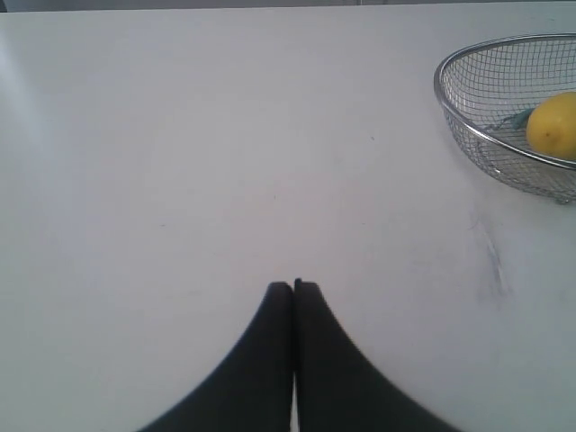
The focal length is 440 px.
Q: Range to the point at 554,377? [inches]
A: 9 inches.
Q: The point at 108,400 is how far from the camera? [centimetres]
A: 23 centimetres.
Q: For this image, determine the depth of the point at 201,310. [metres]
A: 0.27 metres.
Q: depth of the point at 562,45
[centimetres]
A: 46 centimetres.
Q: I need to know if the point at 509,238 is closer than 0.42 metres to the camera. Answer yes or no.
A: Yes.
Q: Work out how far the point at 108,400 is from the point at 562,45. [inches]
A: 20 inches.
